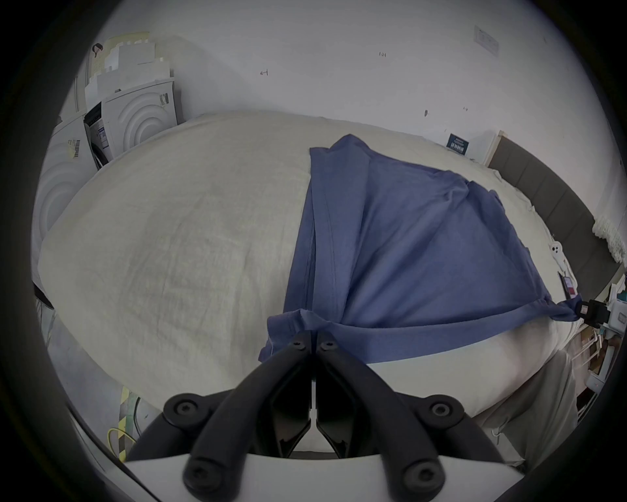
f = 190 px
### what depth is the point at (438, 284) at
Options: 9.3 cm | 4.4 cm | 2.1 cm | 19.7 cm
19.7 cm

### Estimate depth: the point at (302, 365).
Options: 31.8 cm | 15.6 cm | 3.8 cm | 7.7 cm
7.7 cm

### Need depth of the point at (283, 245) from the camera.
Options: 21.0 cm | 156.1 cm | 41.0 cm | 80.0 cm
21.0 cm

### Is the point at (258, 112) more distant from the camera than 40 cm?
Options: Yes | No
Yes

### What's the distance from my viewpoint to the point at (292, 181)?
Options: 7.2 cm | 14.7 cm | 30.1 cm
30.1 cm

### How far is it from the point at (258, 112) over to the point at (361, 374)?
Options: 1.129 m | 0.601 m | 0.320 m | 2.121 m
1.129 m

